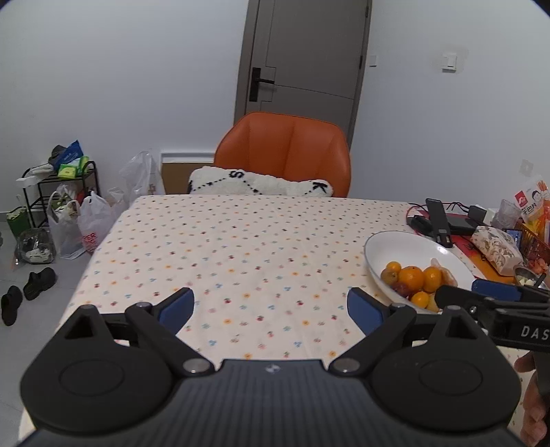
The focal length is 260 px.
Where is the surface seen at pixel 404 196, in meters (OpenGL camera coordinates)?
(0.740, 0.184, -1.282)

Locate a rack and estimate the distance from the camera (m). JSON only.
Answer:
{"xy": [58, 186], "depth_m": 1.290}

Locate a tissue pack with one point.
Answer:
(495, 248)

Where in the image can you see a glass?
(509,213)

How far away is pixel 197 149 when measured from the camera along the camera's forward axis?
1.63m

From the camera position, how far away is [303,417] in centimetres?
4.2

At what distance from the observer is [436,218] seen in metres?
0.48

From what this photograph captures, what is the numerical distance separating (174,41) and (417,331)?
179.5 centimetres

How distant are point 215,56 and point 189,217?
140.3 cm

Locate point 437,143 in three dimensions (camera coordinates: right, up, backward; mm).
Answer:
(806, 419, -1007)

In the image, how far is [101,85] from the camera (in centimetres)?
121.4

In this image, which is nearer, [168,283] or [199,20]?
[168,283]

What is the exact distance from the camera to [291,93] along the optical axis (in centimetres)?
154.4

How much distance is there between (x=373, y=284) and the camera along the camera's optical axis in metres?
0.35

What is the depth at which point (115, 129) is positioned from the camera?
140.2cm

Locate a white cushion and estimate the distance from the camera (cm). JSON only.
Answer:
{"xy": [258, 184], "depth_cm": 80.7}

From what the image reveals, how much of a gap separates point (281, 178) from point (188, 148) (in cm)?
103.9

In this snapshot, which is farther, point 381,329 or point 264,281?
point 264,281

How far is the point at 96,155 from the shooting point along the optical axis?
4.741 ft

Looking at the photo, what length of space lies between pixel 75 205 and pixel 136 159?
481mm

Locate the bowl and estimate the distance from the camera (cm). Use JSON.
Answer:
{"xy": [375, 248], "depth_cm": 38.0}

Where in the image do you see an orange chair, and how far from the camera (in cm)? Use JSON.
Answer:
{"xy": [285, 151], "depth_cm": 88.6}

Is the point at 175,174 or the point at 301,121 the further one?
the point at 175,174
